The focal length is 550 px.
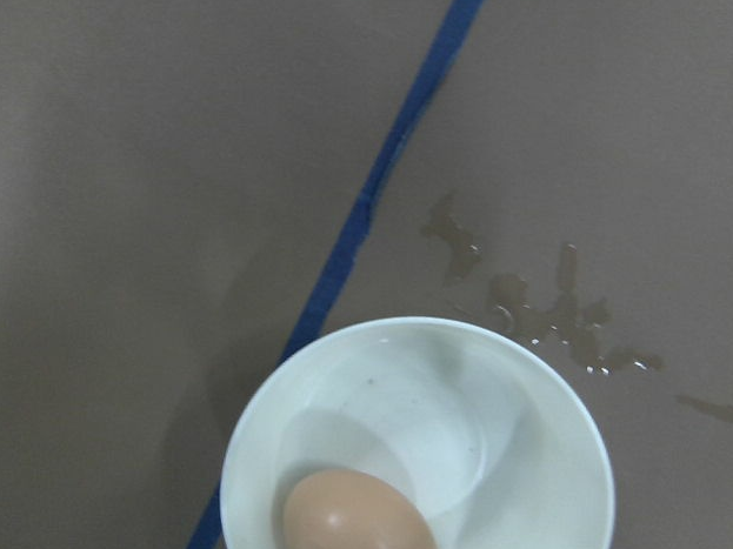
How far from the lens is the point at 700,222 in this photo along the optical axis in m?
0.201

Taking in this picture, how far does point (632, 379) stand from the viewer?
0.209 m

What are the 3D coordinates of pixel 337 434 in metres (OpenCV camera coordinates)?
(-0.011, 0.062, 0.212)

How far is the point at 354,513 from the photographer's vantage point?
19.2 centimetres

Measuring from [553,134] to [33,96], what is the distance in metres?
0.194

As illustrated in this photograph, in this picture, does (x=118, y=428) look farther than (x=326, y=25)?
Yes

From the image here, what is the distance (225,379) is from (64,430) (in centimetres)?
7.0

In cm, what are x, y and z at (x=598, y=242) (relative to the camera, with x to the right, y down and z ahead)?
(8.6, -1.2, 20.4)

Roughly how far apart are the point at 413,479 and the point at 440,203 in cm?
10.7

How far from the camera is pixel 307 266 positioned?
0.683ft

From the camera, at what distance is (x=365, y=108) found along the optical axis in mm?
201

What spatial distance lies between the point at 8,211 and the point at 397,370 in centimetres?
16.1

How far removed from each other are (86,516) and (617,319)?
225 millimetres

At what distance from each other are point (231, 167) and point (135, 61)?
0.052 m

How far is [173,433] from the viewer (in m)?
0.218

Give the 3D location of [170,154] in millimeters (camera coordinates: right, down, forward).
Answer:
(-74, -45, 205)

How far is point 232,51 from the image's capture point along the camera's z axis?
0.200 metres

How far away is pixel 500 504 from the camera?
0.683 feet

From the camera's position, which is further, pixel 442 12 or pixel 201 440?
pixel 201 440

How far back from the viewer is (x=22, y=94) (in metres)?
0.205
